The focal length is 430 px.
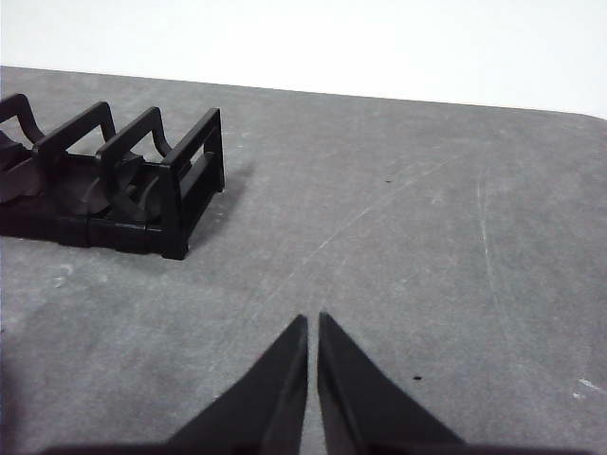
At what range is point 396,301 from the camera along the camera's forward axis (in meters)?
0.302

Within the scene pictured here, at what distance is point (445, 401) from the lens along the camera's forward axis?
239 mm

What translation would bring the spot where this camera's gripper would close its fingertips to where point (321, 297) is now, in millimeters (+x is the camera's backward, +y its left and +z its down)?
(-178, -7, 20)

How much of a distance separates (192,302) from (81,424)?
3.72 inches

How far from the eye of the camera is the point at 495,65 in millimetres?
655

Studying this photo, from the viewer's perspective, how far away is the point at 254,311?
285 mm

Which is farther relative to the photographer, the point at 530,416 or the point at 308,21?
the point at 308,21

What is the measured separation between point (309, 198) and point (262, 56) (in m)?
0.356

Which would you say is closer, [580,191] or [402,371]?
[402,371]

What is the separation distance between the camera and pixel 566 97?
67.4 centimetres

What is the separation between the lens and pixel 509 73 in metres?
0.660

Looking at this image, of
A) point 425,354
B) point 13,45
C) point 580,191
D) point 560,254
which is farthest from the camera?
point 13,45

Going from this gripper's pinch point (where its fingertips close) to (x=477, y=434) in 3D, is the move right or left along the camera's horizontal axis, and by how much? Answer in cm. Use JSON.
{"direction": "right", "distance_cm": 8.6}

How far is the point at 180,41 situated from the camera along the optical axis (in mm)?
664

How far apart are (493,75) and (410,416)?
0.700 m

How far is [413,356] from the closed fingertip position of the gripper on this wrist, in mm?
160

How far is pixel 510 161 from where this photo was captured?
0.520 metres

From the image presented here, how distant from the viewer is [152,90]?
0.648 metres

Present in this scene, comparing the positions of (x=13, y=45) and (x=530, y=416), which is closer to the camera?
(x=530, y=416)

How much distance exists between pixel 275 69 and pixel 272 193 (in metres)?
0.341

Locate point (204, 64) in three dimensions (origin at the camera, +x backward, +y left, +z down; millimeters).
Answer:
(-682, 169, -256)

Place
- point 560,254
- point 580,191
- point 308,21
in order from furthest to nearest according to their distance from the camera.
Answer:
point 308,21
point 580,191
point 560,254

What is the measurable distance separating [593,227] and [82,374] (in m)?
0.435

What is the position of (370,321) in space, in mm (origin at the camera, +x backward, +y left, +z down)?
(-285, -39, 64)

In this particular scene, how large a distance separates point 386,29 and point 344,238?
0.417m

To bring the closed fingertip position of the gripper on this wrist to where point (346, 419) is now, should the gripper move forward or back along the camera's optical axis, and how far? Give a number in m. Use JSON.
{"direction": "back", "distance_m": 0.045}

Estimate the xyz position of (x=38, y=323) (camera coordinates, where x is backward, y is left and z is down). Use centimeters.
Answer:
(-26.4, 16.8, 6.0)
